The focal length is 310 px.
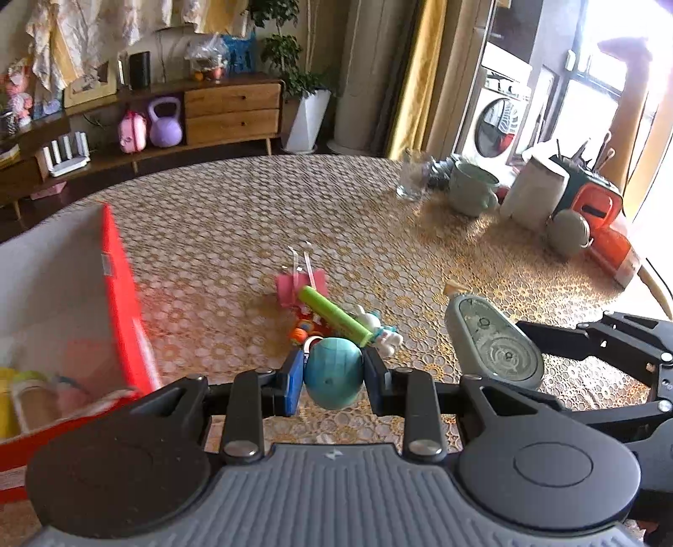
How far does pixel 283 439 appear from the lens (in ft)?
0.717

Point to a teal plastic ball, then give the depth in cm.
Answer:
(333, 373), 14.0 cm

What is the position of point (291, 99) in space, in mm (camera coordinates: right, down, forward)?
(-226, -958, 1463)

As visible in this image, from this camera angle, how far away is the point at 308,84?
4.705 ft

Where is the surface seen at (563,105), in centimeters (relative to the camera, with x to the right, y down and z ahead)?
(209.4, -161.0, 197.3)

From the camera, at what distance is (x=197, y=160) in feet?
5.090

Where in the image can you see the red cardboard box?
(122, 294)

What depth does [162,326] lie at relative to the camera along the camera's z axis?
274 millimetres

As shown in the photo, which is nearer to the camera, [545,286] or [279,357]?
[279,357]

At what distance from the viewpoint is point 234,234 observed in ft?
1.278

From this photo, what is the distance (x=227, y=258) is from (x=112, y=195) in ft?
0.959

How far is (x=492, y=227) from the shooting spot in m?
0.504

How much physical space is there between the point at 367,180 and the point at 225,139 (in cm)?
121.1

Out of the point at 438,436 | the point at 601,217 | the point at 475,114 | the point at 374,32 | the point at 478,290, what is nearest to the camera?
the point at 438,436

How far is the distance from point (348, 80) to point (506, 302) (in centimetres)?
165.1

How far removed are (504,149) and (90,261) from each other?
8.235ft

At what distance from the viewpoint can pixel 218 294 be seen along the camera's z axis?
1.033 ft

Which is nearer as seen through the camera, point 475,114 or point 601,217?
point 601,217

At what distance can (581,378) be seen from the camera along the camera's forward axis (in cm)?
29.0
